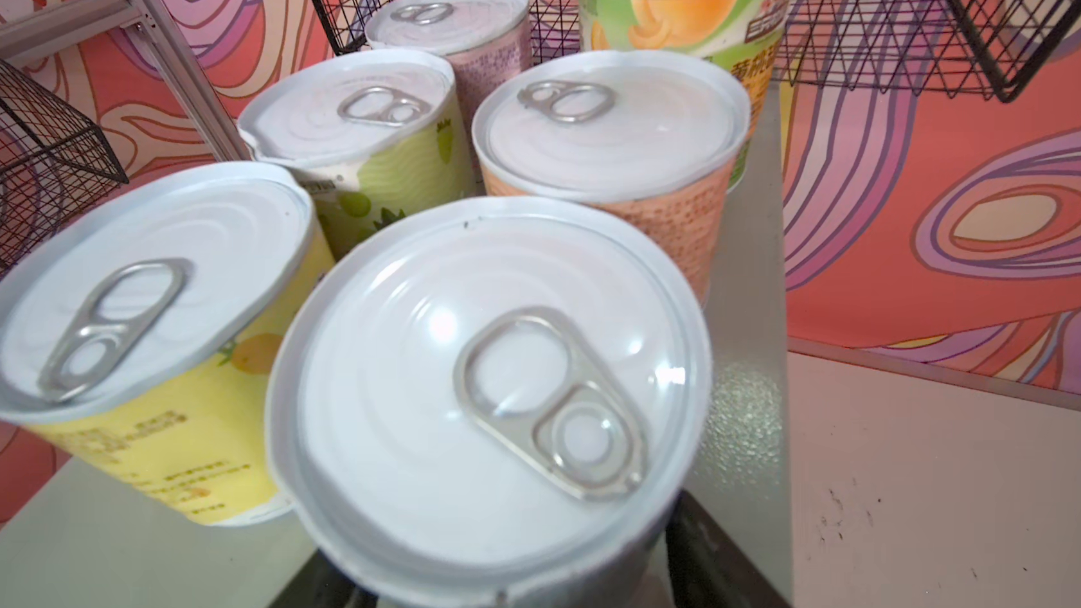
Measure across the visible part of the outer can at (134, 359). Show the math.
Actual span ≈ 7.7 cm
Edges: (115, 477), (166, 176)
Span in pixels = √((166 − 115)² + (477 − 176)²) = 305 px
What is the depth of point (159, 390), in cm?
8.3
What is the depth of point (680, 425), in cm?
6.4
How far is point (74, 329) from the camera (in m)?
0.093
